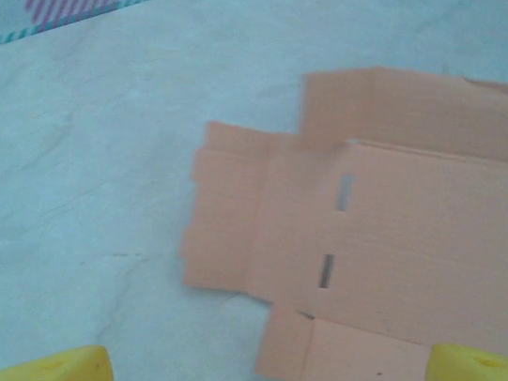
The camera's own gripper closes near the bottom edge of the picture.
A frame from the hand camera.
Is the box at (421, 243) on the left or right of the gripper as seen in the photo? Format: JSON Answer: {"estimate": "right"}
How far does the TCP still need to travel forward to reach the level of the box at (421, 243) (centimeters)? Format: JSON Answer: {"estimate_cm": 10.3}
